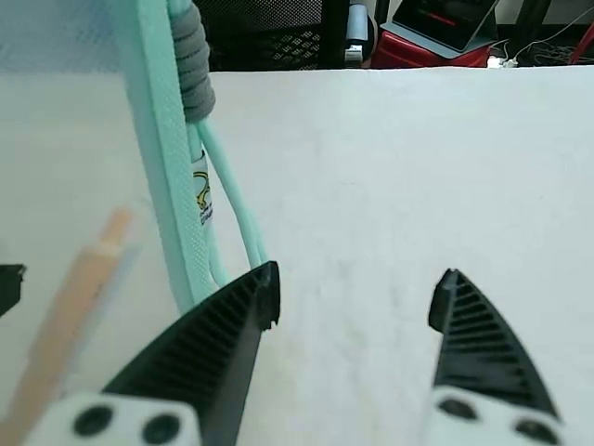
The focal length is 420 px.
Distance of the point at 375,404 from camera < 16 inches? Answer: Yep
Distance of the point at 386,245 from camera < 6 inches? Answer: Nope
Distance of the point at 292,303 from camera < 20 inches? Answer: Yep
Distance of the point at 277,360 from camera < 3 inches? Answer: Nope
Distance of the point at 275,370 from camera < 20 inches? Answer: Yep
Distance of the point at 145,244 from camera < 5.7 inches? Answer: Nope
